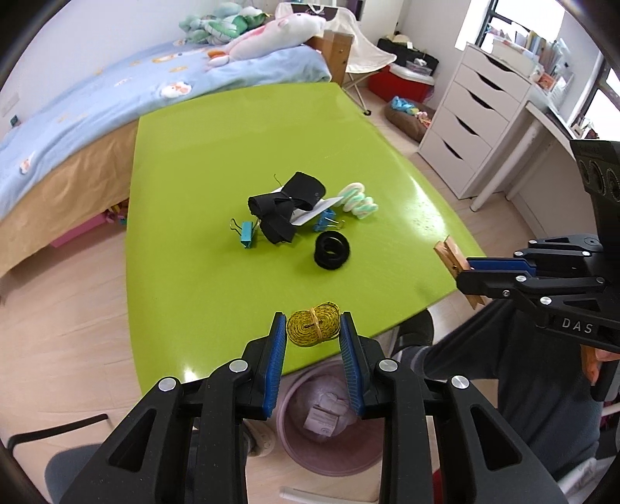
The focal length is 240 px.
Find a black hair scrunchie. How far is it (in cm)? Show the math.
Location: (331, 250)
Endpoints: (332, 230), (332, 270)
Size in the image = 270 - 230 = 40 px
Real size ≈ 4.0 cm
Distance from the camera = focal length × real size / size in the image = 240 × 4.0 / 40 = 24.0 cm
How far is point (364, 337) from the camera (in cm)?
9.6
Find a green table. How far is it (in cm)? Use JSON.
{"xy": [217, 155], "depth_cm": 31.1}
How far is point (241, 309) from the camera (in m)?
0.21
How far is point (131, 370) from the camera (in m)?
0.47
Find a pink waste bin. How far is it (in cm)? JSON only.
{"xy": [295, 450], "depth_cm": 29.3}
